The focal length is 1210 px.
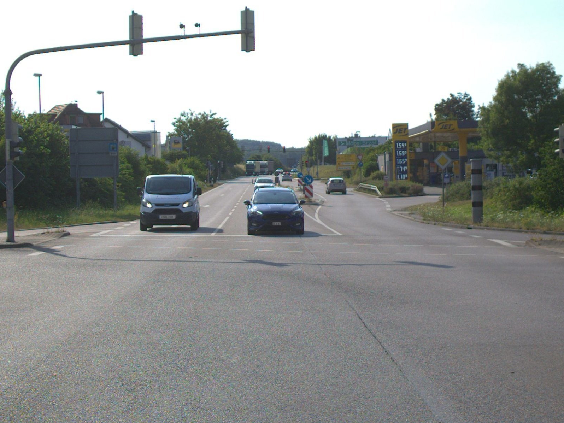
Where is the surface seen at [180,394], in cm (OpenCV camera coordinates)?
(-76, 136, 907)

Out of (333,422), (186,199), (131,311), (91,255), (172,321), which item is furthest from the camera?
(186,199)

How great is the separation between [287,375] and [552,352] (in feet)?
9.74

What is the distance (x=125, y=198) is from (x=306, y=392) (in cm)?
6207

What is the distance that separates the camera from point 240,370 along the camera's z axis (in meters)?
10.2

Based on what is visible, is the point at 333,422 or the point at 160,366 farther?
the point at 160,366

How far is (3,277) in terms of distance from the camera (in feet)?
67.7

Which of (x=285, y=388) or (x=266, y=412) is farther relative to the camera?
(x=285, y=388)

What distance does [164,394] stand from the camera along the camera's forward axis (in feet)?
29.9

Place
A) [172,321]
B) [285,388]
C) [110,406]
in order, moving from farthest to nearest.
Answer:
[172,321] → [285,388] → [110,406]

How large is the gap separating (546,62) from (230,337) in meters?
63.7

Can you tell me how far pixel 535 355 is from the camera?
1138 cm

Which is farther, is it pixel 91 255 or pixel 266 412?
pixel 91 255

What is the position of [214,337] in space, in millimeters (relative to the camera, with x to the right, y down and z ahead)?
(-703, 1303, 12615)

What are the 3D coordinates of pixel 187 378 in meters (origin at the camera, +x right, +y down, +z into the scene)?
(-0.77, 1.35, 9.84)

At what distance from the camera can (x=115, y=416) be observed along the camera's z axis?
8225mm

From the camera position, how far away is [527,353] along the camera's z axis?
11496 millimetres

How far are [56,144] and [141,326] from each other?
50.8 m

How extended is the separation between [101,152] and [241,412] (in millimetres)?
53923

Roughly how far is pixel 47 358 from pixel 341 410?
12.0 feet

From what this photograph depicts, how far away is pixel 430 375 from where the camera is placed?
1014cm

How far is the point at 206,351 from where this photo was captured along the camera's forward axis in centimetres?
1163

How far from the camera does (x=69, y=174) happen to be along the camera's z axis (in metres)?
64.4
